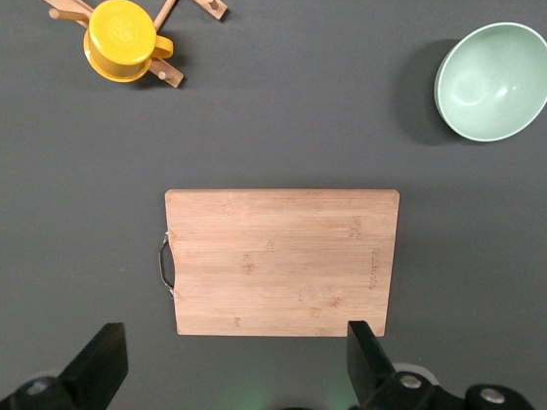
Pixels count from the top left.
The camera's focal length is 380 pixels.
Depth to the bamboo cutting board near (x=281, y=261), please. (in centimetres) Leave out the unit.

56.5

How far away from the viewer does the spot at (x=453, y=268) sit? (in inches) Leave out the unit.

23.0

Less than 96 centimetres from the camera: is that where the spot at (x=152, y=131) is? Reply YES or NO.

YES

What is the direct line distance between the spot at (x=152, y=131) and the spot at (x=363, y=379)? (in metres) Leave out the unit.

0.467

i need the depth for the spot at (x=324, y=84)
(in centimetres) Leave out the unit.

50.2

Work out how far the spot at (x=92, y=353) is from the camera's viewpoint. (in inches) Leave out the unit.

4.8

